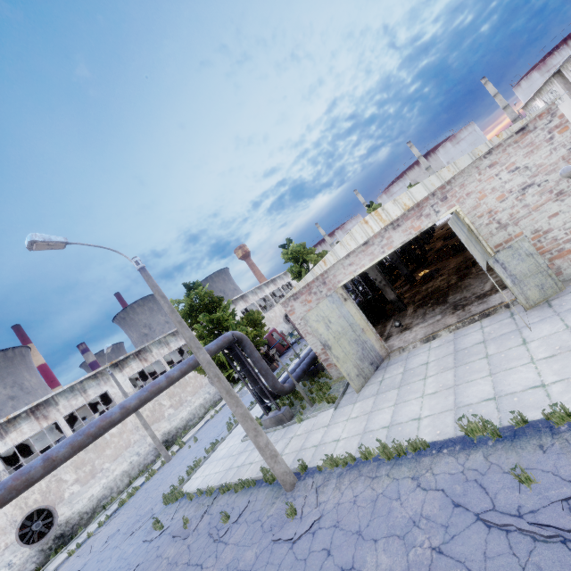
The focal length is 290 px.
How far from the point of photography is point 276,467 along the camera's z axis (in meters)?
8.91

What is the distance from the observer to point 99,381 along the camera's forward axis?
86.8 ft

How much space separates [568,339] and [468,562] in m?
5.80

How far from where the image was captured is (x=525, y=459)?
516 cm

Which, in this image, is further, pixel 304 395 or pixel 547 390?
pixel 304 395

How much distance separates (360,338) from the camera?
42.0 feet

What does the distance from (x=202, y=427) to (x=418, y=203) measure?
26093 millimetres

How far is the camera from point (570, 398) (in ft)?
18.6

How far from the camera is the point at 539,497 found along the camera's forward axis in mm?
4496

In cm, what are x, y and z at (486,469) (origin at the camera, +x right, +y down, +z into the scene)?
(385, 352, 546)

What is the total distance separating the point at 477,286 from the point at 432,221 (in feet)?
17.2

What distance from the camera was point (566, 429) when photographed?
5.17 m

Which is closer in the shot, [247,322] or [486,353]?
[486,353]

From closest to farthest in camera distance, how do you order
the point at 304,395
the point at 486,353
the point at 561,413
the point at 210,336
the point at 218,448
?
the point at 561,413 < the point at 486,353 < the point at 304,395 < the point at 210,336 < the point at 218,448

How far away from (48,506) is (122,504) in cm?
518

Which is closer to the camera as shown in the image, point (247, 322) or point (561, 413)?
point (561, 413)

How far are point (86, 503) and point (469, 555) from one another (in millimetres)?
28032

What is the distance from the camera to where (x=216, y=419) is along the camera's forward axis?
84.3 feet

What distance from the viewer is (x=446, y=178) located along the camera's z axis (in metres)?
10.0

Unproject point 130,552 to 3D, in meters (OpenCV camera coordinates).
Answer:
(-6.71, 11.58, 12.38)

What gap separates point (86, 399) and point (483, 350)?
29.8m

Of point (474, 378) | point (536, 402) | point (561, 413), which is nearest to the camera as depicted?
point (561, 413)

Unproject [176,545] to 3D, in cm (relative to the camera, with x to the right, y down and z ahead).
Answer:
(-399, 949, 1042)
